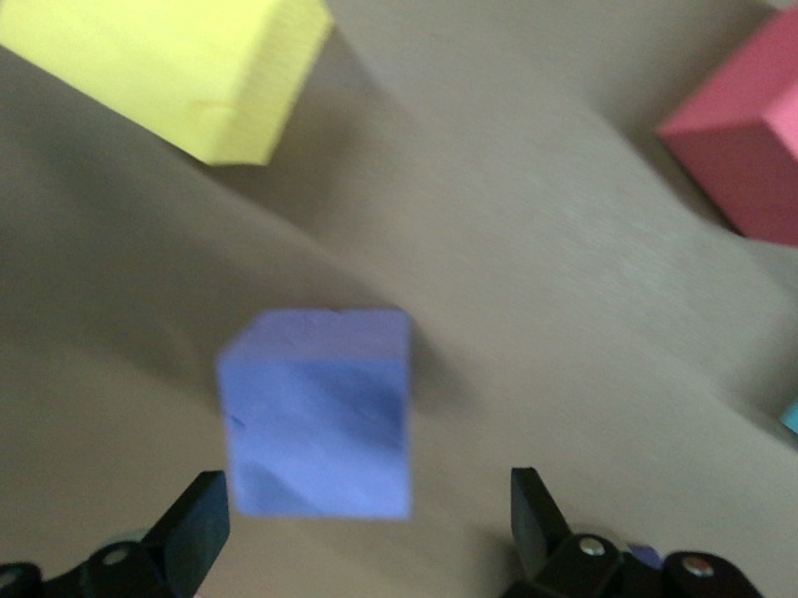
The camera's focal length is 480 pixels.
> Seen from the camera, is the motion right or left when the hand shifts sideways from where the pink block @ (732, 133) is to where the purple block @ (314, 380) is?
left
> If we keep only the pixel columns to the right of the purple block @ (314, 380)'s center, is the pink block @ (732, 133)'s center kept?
yes
